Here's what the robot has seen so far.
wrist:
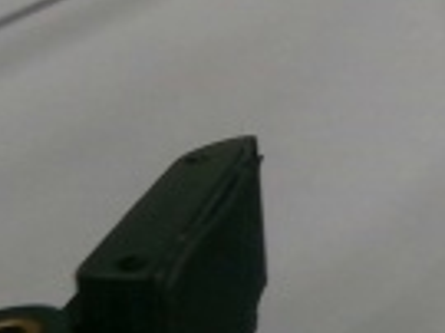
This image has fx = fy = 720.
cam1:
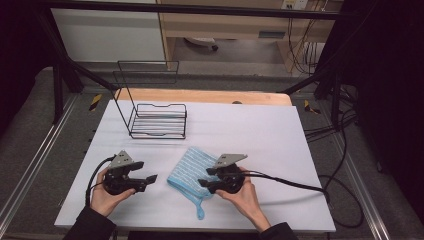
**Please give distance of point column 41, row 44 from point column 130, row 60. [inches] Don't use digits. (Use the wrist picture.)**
one inch

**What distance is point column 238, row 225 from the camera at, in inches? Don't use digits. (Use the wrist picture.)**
four inches

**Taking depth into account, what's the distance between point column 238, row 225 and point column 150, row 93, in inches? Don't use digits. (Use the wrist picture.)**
four inches

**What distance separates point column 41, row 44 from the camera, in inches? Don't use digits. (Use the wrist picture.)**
eight inches

